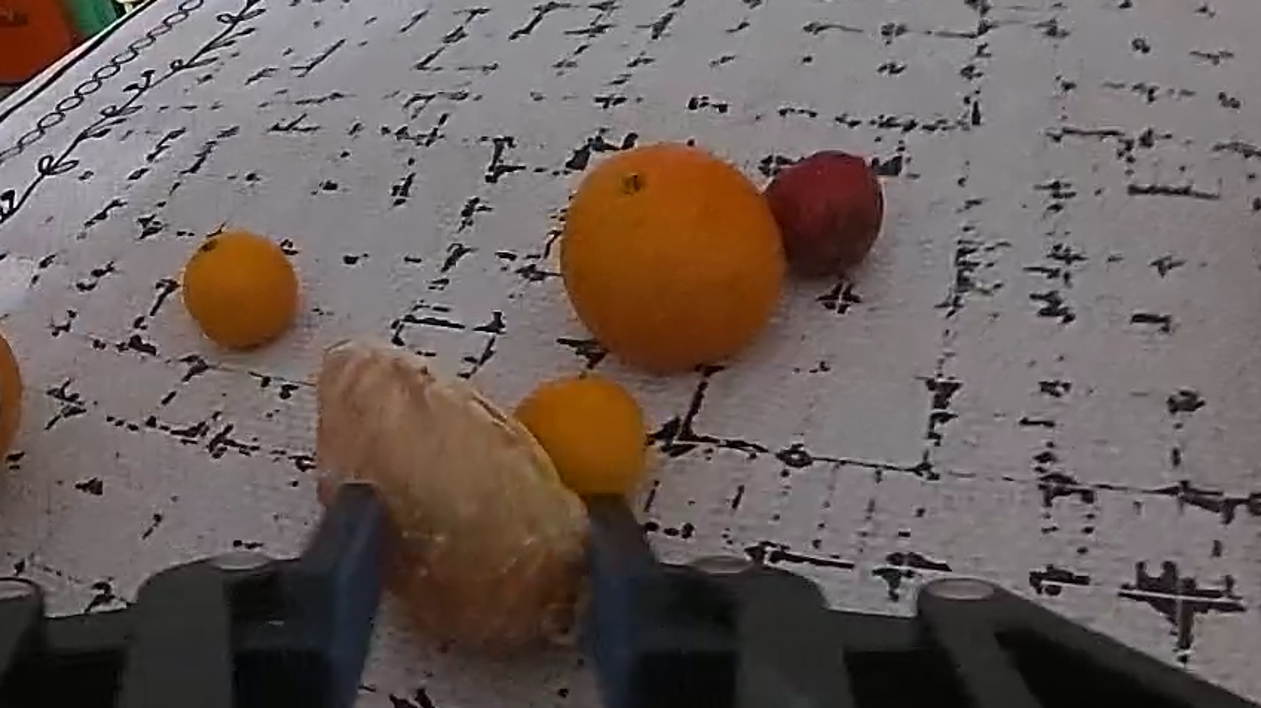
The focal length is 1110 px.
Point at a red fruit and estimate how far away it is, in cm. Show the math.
Location: (826, 204)
Edge pixels: (811, 158), (850, 269)
Size in the image = √((850 - 811)² + (269 - 158)²) = 118 px
Actual size ≈ 2.3 cm
Distance = focal length × actual size / size in the image = 1110 × 2.3 / 118 = 21.6 cm
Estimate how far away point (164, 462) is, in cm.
21.1
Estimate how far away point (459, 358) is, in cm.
21.8
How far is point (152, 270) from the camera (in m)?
0.266
